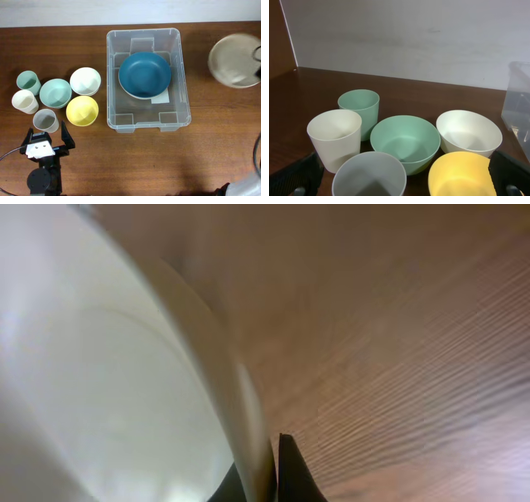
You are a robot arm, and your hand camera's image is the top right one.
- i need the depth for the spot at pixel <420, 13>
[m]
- 0.536 metres.
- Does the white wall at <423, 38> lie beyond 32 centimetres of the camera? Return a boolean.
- True
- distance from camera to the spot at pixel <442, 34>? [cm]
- 54.9 centimetres.
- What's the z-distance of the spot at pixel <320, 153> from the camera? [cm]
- 27.1 centimetres.
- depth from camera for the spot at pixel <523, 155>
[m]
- 0.329 metres.
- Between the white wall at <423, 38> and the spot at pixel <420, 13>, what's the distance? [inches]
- 2.9 inches.
